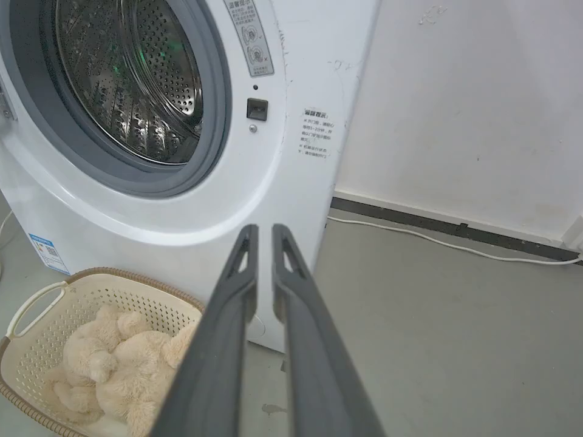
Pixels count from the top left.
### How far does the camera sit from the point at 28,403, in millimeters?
I'd say 335 millimeters.

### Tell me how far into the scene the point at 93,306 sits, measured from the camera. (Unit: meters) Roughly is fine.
Its depth is about 0.54 meters.

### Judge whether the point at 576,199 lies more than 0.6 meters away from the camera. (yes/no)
yes

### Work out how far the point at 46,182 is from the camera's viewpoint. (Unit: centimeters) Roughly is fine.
46 centimeters, roughly.

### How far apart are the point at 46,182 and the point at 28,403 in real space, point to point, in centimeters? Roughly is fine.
It's about 34 centimeters.

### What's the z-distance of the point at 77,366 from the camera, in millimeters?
The point at 77,366 sits about 418 millimeters away.

